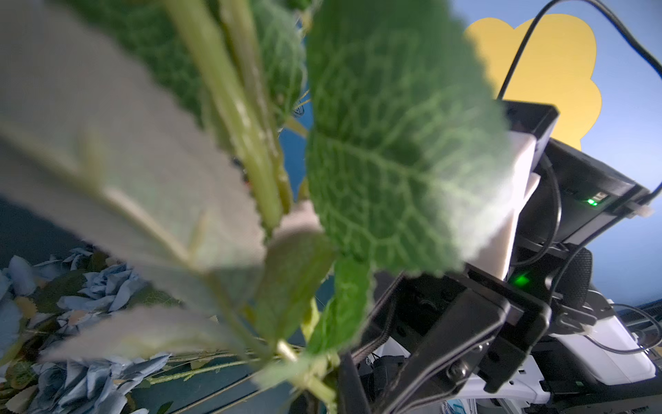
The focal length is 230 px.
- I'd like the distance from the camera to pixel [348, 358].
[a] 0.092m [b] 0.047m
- a
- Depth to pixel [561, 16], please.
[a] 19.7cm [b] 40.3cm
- b
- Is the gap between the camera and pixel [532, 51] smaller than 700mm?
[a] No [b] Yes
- b
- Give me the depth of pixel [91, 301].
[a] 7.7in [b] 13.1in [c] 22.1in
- a
